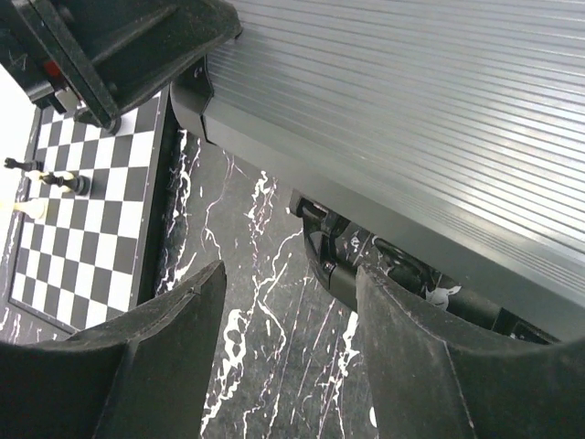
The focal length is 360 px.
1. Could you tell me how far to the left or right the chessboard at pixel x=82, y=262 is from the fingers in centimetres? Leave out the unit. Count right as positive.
-23
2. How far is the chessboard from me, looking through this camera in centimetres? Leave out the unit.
40
